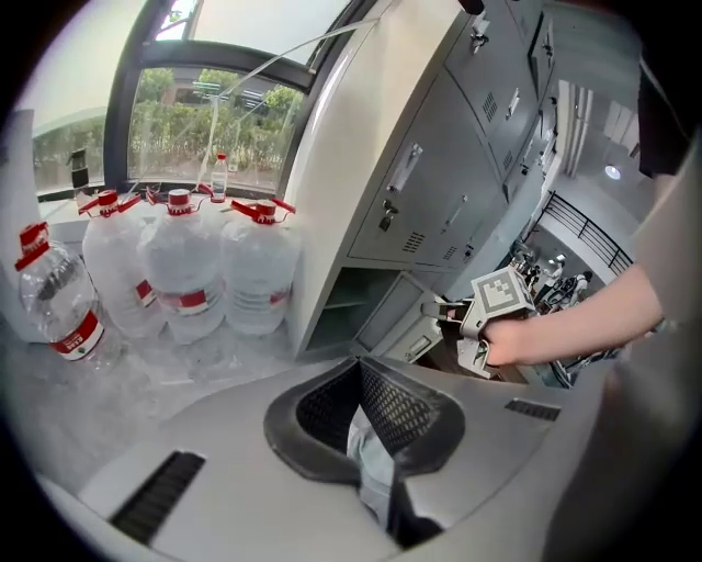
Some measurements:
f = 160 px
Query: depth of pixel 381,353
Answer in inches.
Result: 26.9
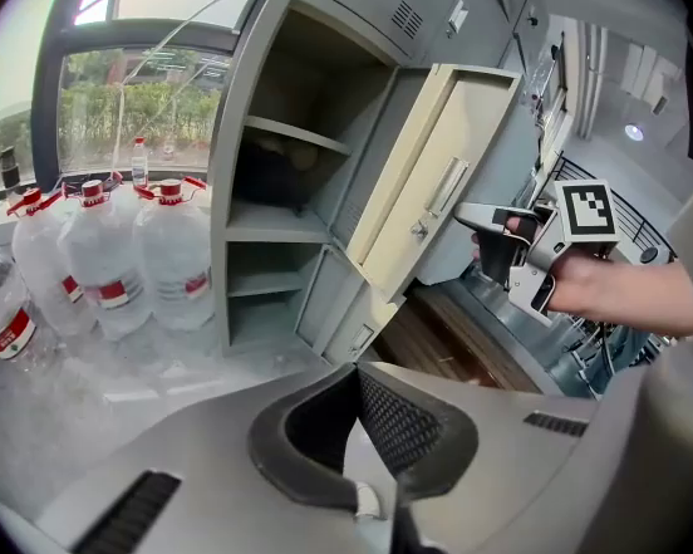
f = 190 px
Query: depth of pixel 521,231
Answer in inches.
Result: 6.2
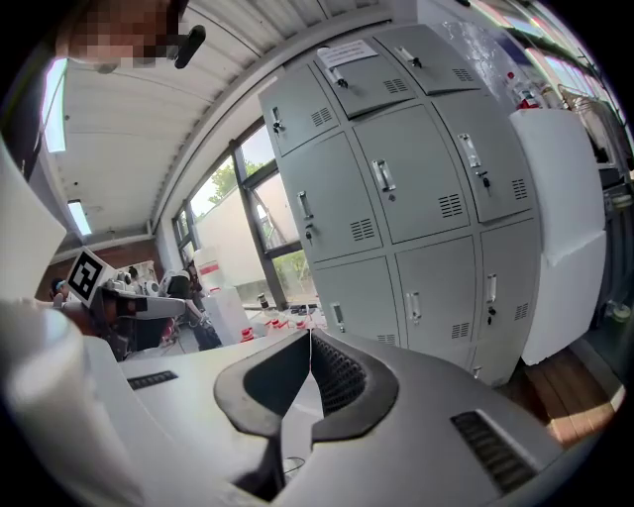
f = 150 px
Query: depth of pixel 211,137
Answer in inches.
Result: 48.7
